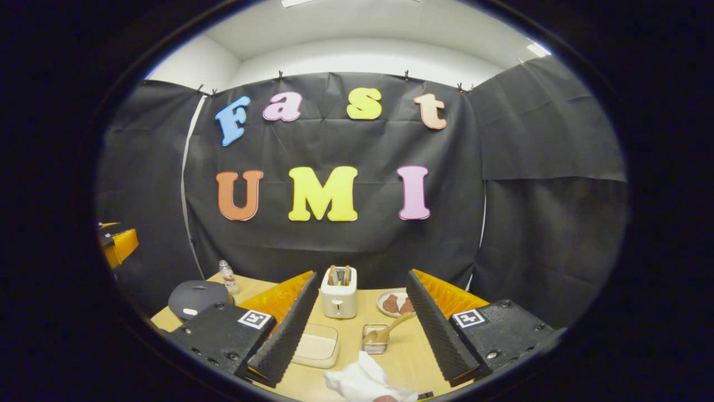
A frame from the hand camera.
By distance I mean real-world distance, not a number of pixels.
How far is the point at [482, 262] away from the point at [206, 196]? 168 cm
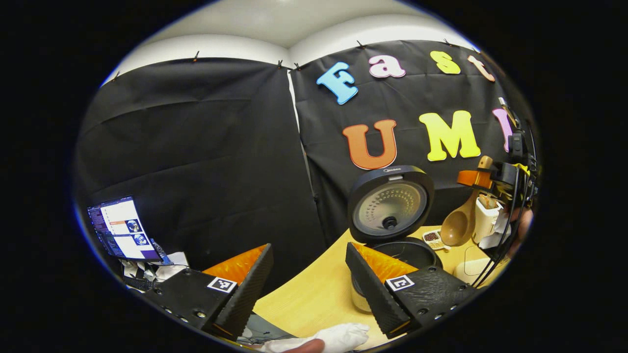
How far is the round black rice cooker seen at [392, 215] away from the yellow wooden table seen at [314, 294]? 34 cm
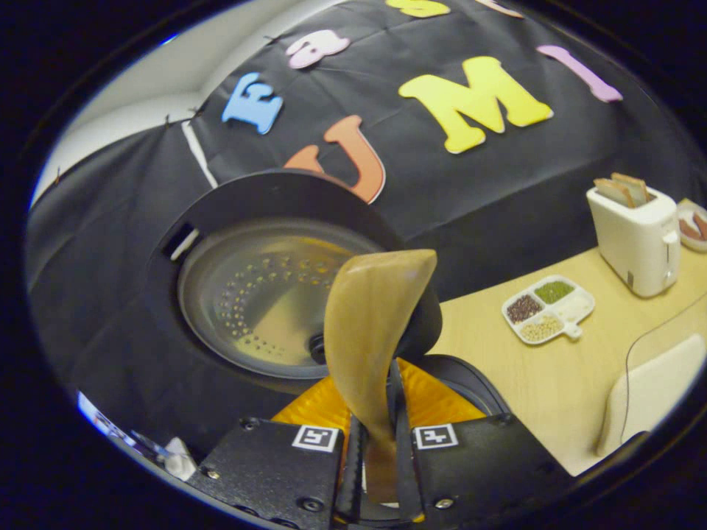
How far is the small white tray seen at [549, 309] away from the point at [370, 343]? 44 cm
